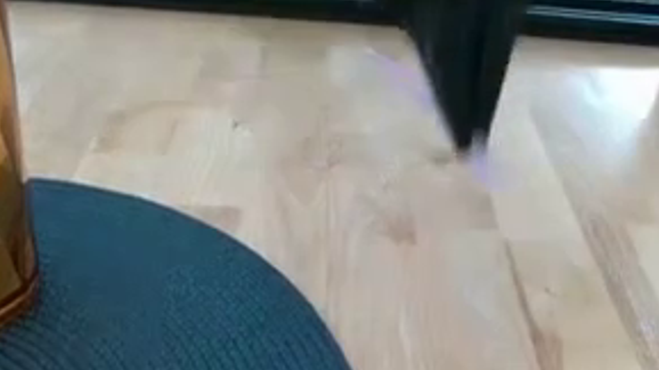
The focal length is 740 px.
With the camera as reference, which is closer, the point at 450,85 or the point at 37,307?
the point at 450,85

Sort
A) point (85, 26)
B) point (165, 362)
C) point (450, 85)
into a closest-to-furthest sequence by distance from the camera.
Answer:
point (450, 85) < point (165, 362) < point (85, 26)

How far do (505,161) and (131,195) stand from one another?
0.735ft

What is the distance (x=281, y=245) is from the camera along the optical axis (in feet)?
1.238

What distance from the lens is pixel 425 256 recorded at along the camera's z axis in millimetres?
376

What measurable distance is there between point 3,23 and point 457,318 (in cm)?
21.8

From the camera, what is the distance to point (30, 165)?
0.430 m

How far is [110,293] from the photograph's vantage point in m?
0.335

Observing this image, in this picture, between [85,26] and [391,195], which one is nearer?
[391,195]

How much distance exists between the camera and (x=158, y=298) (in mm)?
334

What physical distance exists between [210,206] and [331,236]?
68 mm

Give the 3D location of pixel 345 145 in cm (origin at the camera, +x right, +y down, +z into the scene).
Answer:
(1.1, -2.4, 46.8)

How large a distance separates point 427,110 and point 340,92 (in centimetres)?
6.3

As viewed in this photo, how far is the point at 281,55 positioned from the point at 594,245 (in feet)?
0.944

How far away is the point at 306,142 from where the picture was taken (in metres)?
0.468

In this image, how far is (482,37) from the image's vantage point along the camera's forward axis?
26.8 cm

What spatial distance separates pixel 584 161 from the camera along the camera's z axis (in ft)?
1.537

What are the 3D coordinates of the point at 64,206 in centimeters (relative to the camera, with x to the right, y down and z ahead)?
(-13.4, 1.2, 38.9)

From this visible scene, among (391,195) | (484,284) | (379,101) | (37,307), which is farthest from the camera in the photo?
(379,101)

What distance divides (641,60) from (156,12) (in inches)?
15.79

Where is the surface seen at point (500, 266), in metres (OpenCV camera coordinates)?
(0.088, 0.042, 0.373)

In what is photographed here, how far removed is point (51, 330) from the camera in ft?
1.029
